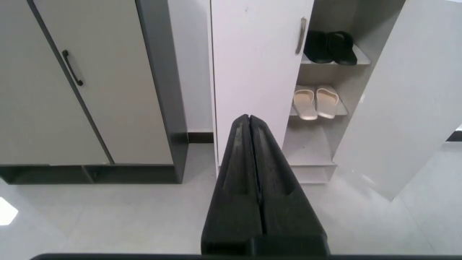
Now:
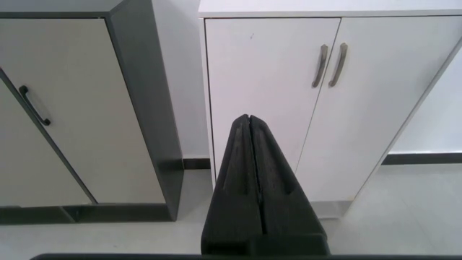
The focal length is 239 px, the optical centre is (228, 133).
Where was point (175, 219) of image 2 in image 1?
[180, 182]
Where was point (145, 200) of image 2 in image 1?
[156, 161]
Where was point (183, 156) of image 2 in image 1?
[188, 130]
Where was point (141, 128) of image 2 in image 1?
[157, 89]
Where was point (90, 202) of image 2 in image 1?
[108, 162]
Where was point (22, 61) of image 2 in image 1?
[67, 29]
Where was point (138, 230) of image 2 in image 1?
[149, 191]
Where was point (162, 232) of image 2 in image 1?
[169, 193]
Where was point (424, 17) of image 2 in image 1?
out of view
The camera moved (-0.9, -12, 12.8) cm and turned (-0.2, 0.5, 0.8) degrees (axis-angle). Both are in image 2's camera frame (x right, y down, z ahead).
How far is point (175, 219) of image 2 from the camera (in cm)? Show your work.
Match in image 1: (180, 182)
Lens distortion: small
Without the rotation = (180, 182) rotated by (0.2, -0.5, -0.8) degrees = (179, 182)
Disparity in y = 182 − 219 = -37 px
Pixels from centre = 182 − 133 = 49 px
Depth = (focal length × move down − pixels from centre × move ahead) ÷ disparity = (239 × (-12) − 49 × 12.8) ÷ (-37) = (-2868 − 627.2) ÷ (-37) = -3495.2 ÷ (-37) = 94.5 cm
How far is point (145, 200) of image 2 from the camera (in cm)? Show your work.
Match in image 1: (156, 161)
Lens distortion: small
Without the rotation = (156, 161) rotated by (0.2, -0.5, -0.8) degrees = (154, 161)
Disparity in y = 161 − 200 = -39 px
Pixels from centre = 161 − 133 = 28 px
Depth = (focal length × move down − pixels from centre × move ahead) ÷ disparity = (239 × (-12) − 28 × 12.8) ÷ (-39) = (-2868 − 358.4) ÷ (-39) = -3226.4 ÷ (-39) = 82.7 cm
